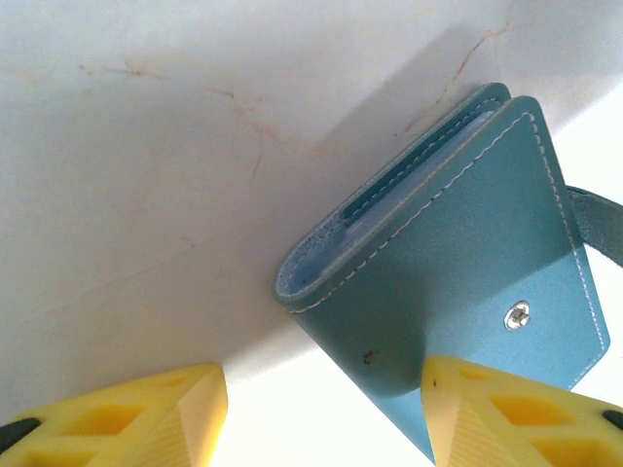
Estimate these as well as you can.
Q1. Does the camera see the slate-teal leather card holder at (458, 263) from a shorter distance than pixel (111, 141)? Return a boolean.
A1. false

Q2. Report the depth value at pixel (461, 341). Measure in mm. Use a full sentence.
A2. From the viewpoint of this photo, pixel (461, 341) is 99 mm away.

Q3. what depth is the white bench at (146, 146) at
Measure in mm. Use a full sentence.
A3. Looking through the camera, the white bench at (146, 146) is about 70 mm away.

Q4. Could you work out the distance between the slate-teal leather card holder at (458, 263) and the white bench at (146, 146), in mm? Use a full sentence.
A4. The white bench at (146, 146) lies at a distance from the slate-teal leather card holder at (458, 263) of about 72 mm.

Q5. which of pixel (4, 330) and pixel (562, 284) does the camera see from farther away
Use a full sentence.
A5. From the camera's viewpoint, the farther of pixel (4, 330) and pixel (562, 284) is pixel (562, 284).

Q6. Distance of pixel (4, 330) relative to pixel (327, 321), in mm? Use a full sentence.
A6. Between pixel (327, 321) and pixel (4, 330), the distance is 59 mm.

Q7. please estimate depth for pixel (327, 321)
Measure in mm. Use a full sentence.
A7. The photo places pixel (327, 321) at a depth of 79 mm.

